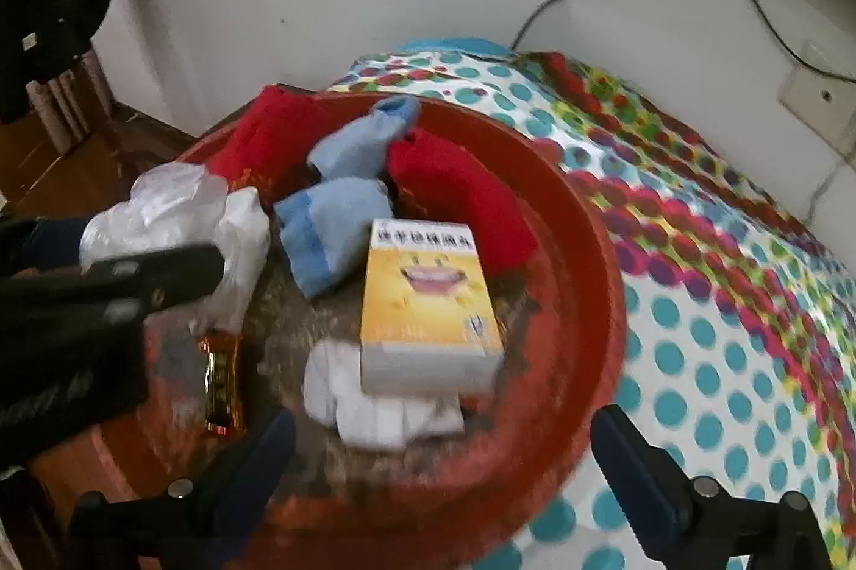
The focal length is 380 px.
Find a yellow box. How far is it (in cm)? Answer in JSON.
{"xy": [430, 332], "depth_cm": 13.2}
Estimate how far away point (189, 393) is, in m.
0.17
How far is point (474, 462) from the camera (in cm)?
17.0
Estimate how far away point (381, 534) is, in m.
0.15
